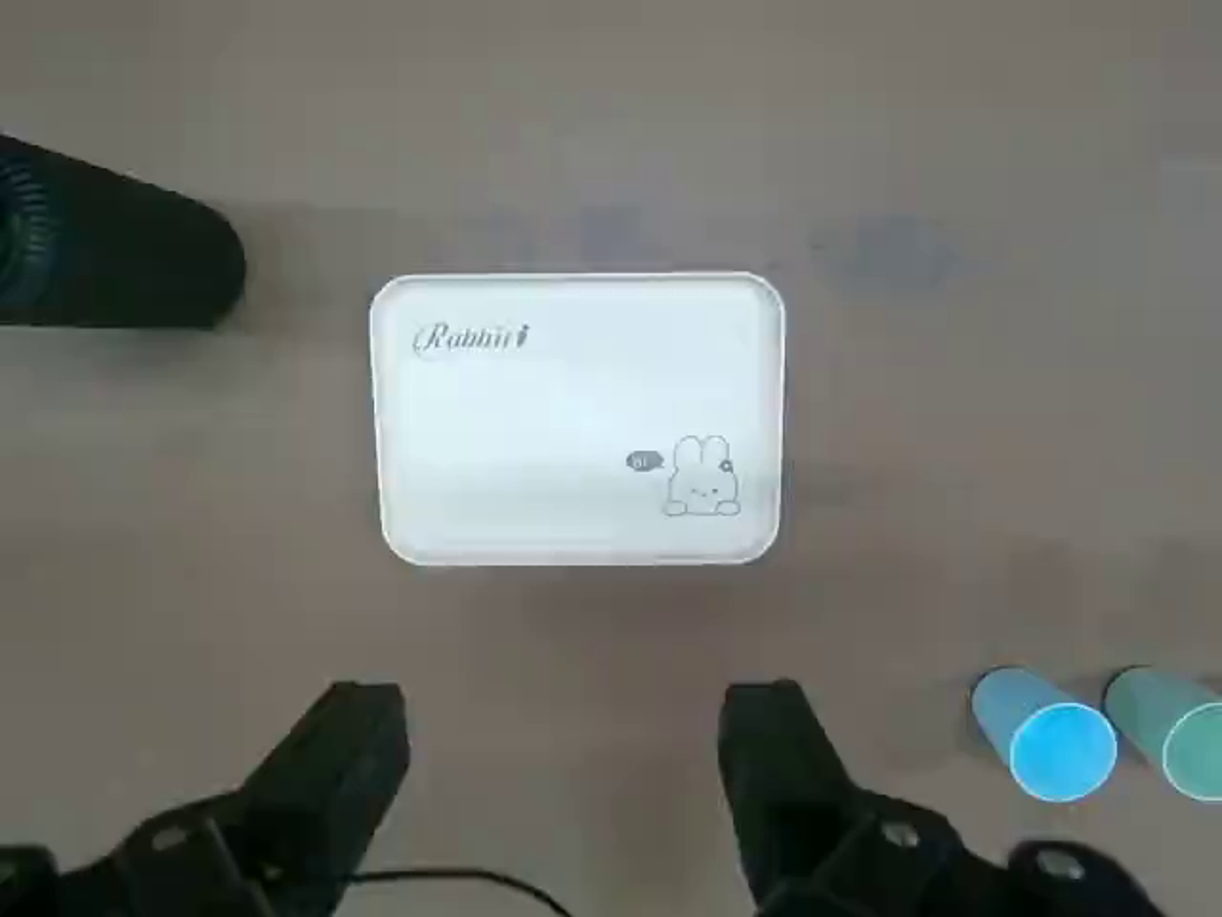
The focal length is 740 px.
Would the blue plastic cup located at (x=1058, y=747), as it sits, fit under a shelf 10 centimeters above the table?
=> yep
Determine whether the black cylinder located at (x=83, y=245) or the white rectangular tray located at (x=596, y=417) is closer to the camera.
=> the black cylinder
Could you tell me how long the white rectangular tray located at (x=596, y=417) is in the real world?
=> 31.1 centimeters
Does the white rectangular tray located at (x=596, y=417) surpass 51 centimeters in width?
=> nope
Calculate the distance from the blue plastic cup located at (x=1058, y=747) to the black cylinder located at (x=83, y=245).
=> 69.4 centimeters
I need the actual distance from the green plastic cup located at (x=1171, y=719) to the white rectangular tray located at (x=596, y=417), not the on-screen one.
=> 47.4 centimeters
